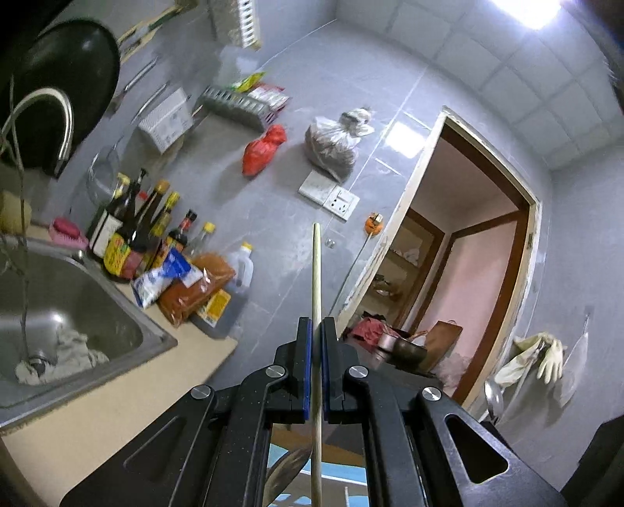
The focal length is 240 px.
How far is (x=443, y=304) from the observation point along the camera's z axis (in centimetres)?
159.2

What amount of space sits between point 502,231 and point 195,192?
1.756 metres

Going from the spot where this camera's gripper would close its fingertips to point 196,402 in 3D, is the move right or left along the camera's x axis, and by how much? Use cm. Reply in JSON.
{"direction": "left", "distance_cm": 3.6}

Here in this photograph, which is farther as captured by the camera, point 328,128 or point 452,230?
point 452,230

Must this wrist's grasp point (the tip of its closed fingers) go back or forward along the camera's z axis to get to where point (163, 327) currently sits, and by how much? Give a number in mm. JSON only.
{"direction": "forward", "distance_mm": 286}

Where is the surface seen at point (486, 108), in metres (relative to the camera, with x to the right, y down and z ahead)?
(0.956, -0.852, 0.845)

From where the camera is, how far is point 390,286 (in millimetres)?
2071

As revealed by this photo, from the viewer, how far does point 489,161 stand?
0.865m

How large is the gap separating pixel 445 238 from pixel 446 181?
0.558 metres

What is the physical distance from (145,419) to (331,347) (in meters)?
0.251

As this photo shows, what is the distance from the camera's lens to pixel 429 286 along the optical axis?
1.908 metres

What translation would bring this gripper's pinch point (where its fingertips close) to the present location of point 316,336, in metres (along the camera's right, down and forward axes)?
(0.002, 0.001, -0.018)

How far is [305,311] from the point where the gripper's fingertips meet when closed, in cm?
54.2

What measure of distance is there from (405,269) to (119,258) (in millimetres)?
2151

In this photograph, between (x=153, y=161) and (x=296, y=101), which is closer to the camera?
(x=153, y=161)

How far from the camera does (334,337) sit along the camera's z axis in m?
0.101

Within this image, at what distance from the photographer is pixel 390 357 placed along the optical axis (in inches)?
51.71

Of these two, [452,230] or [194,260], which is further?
[452,230]

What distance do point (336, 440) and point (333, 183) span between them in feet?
3.833

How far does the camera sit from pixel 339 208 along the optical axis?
2.261 feet

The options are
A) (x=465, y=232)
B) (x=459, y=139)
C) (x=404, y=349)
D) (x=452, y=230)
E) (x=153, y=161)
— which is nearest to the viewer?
(x=153, y=161)

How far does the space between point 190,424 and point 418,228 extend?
2.305 meters

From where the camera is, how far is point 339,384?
0.250 ft

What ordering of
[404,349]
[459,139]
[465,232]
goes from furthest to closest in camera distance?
[465,232], [404,349], [459,139]

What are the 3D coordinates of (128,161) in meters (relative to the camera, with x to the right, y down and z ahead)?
(-0.509, -0.280, 0.467)

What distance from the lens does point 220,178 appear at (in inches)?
26.24

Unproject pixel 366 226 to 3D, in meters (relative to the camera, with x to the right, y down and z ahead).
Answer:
(0.158, -0.111, 0.696)
